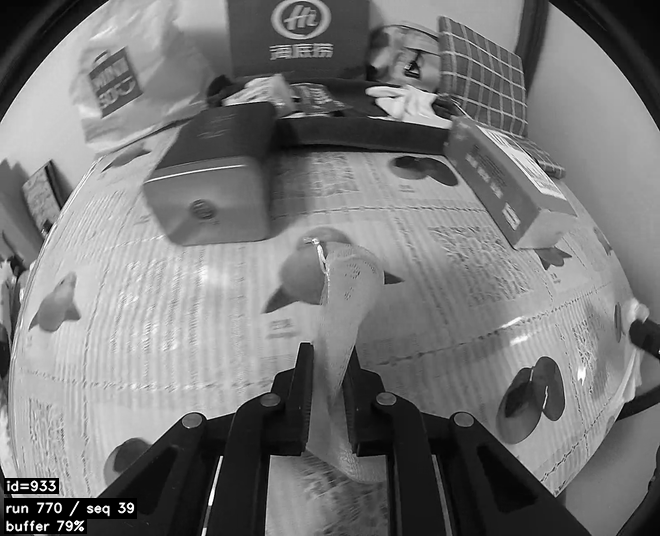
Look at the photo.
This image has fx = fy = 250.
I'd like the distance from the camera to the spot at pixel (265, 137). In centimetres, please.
14.4 centimeters

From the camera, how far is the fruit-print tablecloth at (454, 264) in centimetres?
17.3 centimeters

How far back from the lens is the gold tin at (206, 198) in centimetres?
13.6 centimeters

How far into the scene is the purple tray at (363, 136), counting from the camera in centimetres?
22.8 centimeters

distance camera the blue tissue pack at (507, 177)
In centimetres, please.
16.9 centimeters

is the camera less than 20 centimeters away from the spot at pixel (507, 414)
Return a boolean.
true

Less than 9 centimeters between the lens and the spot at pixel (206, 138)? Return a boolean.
false

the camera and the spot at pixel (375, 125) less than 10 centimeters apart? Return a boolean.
false

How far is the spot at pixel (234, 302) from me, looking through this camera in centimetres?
14.8 centimeters

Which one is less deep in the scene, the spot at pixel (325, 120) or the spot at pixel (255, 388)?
the spot at pixel (255, 388)

